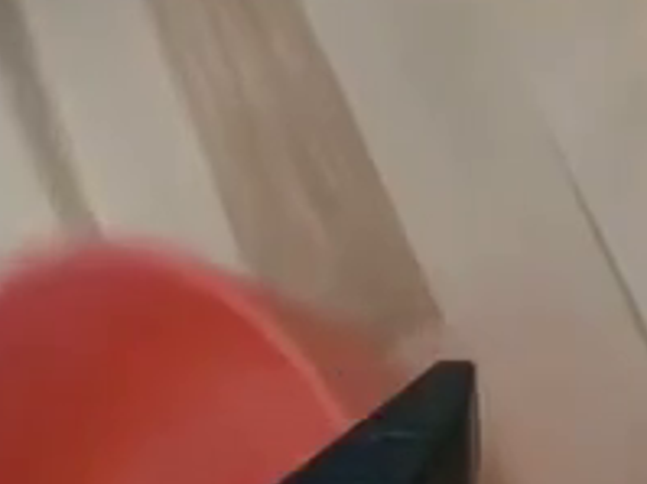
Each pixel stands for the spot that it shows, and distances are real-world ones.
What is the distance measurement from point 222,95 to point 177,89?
0.02 m

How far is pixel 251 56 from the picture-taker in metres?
0.29

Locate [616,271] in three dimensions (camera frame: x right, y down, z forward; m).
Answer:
(0.063, 0.006, 0.219)

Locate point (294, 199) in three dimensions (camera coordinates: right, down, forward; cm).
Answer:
(-0.6, -1.1, 27.7)

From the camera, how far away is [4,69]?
357 mm

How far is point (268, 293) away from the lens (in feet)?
0.92

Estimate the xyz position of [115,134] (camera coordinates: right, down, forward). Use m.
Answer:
(-0.058, -0.031, 0.321)

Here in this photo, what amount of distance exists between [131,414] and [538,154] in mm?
112

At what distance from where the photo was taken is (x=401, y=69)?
26.1 centimetres

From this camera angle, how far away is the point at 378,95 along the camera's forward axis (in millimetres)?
264

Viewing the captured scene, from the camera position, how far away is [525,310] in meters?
0.23

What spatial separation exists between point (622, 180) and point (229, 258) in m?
0.11

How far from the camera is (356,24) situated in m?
0.27

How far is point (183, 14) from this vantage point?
1.016 ft

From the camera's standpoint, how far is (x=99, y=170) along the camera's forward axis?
1.066 feet

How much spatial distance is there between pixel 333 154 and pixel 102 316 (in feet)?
0.23

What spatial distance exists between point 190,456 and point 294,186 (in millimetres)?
71

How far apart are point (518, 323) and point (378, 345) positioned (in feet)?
0.13
